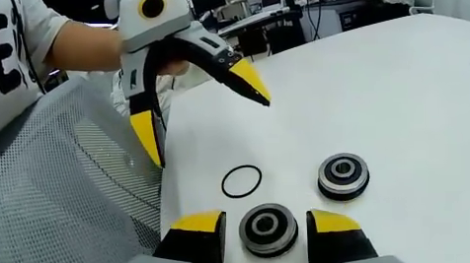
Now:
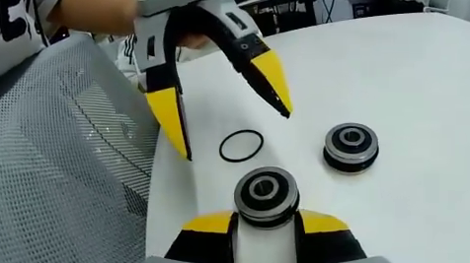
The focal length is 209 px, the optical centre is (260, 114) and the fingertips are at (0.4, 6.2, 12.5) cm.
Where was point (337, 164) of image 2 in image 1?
[331, 194]
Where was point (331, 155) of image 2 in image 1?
[324, 187]
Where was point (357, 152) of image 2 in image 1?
[349, 182]
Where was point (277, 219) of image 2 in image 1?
[280, 250]
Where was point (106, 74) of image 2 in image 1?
[104, 115]
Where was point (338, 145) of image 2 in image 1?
[330, 177]
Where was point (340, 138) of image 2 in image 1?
[332, 170]
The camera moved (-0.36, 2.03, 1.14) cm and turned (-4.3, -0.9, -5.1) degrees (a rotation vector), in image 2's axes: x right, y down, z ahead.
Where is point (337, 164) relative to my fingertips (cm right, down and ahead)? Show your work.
Same point in image 1: (331, 194)
Lens distortion: too large to triangulate
Depth by eye ≈ 14.1 cm
Right of the camera ≈ 5.6 cm
Down from the camera ≈ 3.6 cm
Offset = (right, down, depth) - fingertips = (5.6, 3.6, 14.1) - (0.4, 6.2, 12.5) = (5.2, -2.6, 1.6) cm
Would the fingertips close on that exact spot? no
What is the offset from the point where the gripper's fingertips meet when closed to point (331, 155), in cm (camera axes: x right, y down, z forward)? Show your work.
Same point in image 1: (324, 187)
Lens distortion: too large to triangulate
Depth by eye ≈ 14.4 cm
Right of the camera ≈ 5.2 cm
Down from the camera ≈ 3.0 cm
Offset = (right, down, depth) - fingertips = (5.2, 3.0, 14.4) - (0.4, 6.2, 12.5) = (4.8, -3.2, 1.9) cm
Would the fingertips close on that exact spot? no
